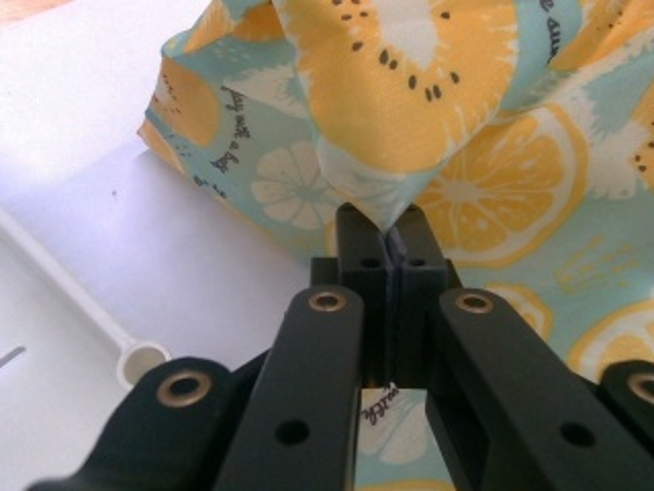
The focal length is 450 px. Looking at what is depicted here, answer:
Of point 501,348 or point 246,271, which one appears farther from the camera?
point 246,271

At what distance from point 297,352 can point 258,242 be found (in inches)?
5.92

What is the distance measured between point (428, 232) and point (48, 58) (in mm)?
255

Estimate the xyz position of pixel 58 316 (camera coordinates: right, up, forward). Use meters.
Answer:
(-0.106, -0.028, 0.179)

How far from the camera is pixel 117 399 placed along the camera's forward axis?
0.549 ft

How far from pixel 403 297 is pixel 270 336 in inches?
4.50

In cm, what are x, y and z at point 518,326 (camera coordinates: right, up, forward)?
(3.1, -1.3, 7.0)

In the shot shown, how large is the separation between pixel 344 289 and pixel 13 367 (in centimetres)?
15.1

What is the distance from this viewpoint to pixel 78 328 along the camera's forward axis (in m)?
0.178

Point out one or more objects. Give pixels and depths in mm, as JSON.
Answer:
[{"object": "bag", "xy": [393, 195], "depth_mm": 98}]

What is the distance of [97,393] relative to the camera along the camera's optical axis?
6.58 inches

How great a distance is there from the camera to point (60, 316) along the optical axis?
7.05 inches

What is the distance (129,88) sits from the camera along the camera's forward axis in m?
0.249

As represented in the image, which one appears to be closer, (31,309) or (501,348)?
(501,348)

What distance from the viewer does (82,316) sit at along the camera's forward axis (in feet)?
0.590

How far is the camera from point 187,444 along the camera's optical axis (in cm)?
5.3

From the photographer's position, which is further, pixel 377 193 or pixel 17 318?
pixel 17 318

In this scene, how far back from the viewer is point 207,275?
20.0cm
